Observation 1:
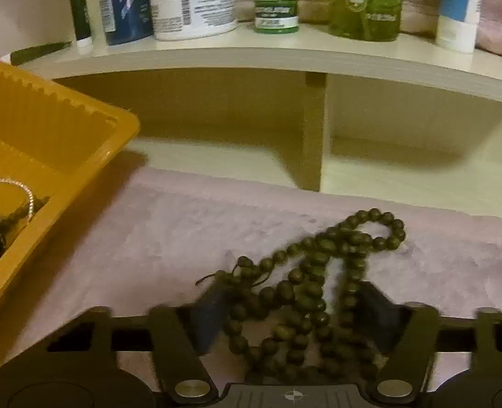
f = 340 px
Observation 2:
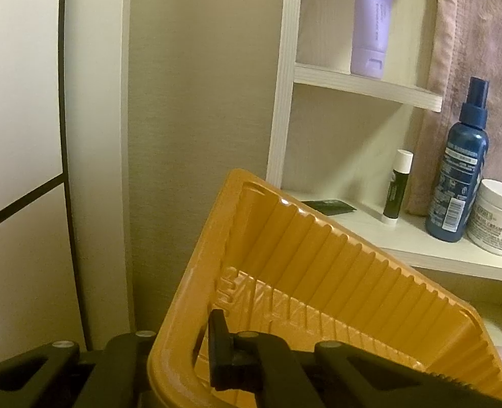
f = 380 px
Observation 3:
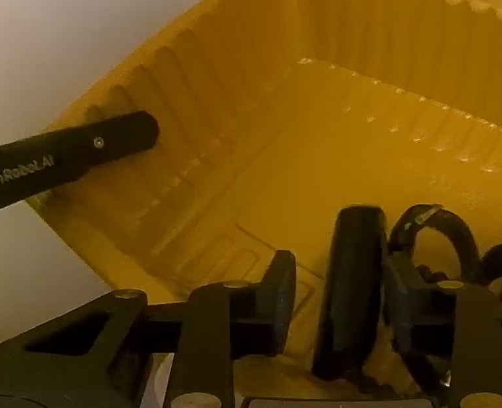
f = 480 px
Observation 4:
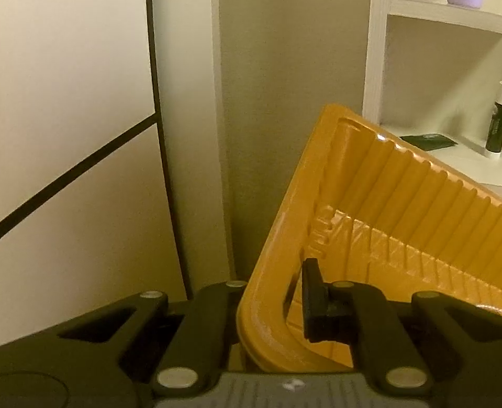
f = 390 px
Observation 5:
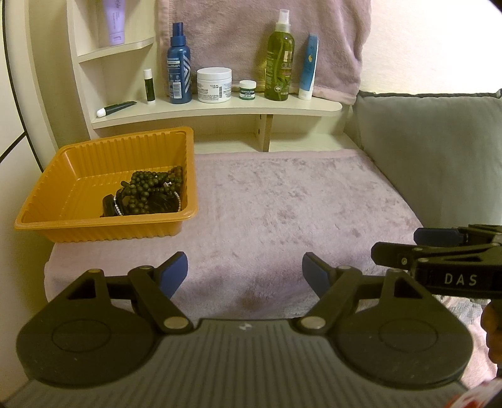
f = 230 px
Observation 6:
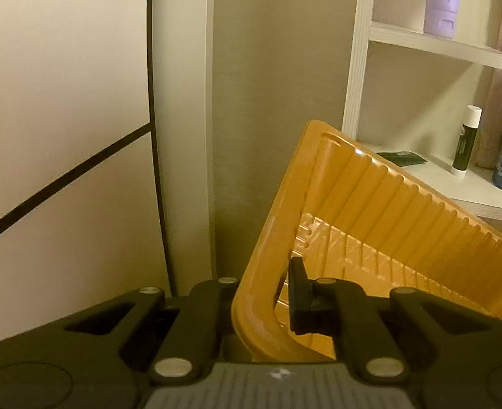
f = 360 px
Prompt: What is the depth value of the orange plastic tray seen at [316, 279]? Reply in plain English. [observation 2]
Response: 28.2 cm or so.

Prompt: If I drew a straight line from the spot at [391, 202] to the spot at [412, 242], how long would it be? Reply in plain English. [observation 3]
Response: Close to 4.0 cm.

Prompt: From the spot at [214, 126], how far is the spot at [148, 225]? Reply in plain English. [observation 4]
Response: I get 12.6 cm.

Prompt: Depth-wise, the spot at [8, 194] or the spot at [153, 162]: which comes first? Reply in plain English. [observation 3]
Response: the spot at [8, 194]

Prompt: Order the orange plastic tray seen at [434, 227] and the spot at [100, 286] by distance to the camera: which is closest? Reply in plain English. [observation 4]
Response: It looks like the orange plastic tray seen at [434, 227] is nearer.

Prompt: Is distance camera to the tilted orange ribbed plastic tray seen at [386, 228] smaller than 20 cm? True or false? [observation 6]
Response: false

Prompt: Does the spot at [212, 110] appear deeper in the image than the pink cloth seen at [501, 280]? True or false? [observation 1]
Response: true

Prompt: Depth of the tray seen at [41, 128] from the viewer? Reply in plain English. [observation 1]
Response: Somewhere near 24.1 cm.

